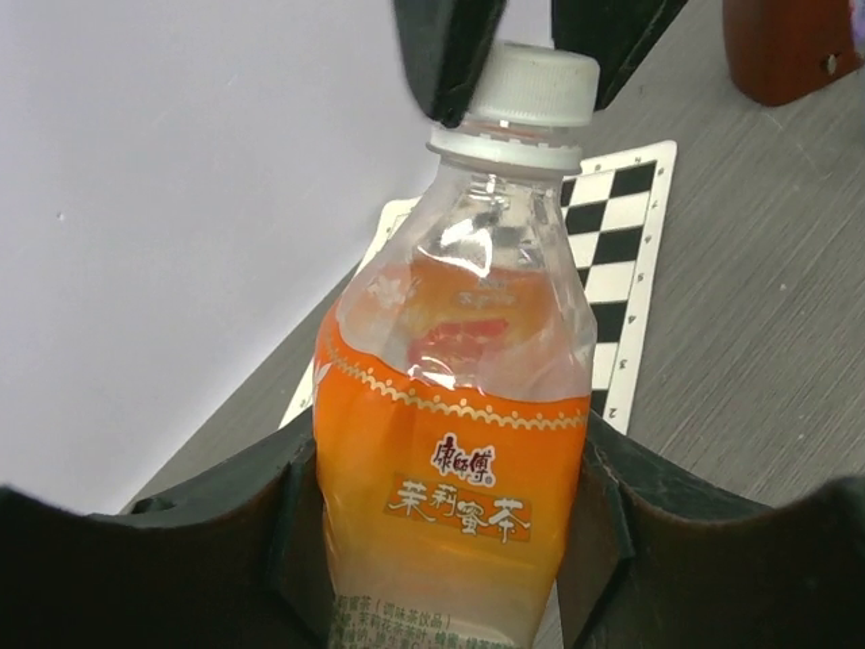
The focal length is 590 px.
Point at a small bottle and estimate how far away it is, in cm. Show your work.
Location: (458, 325)
Opposite edges: (317, 342), (592, 350)
Size in the image = sqrt((592 - 317)^2 + (350 - 342)^2) = 275 px
True size ≈ 5.0 cm
Depth = focal length * true size / size in the image = 590 * 5.0 / 275 = 10.7 cm
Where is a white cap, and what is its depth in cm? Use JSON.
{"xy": [538, 80], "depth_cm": 9.9}
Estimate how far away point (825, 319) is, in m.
0.34
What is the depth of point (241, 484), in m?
0.08
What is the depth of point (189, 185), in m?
0.57
